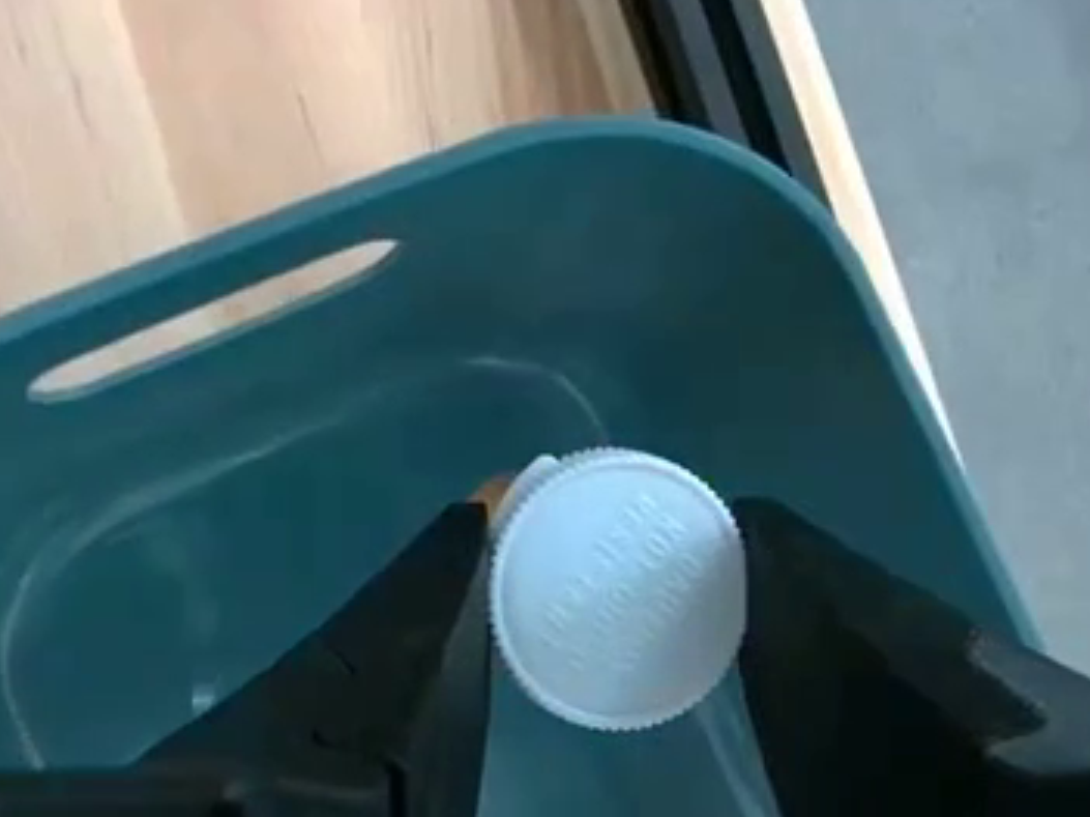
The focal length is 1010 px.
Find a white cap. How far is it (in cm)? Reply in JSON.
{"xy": [619, 563], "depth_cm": 9.5}
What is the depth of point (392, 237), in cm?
12.0
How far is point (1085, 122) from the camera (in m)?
1.164
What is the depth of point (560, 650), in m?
0.094
